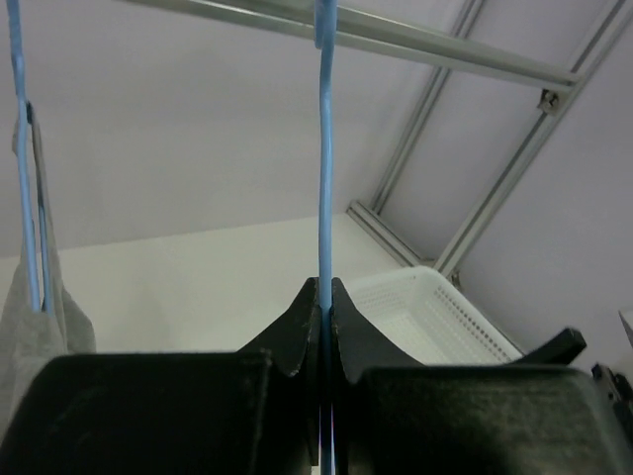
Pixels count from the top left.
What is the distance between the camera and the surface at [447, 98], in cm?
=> Its depth is about 90.4 centimetres.
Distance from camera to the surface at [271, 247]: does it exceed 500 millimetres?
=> Yes.
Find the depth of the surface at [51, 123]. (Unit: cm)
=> It's roughly 53.3 centimetres from the lens.
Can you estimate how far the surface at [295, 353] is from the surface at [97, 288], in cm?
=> Looks like 66.3 centimetres.
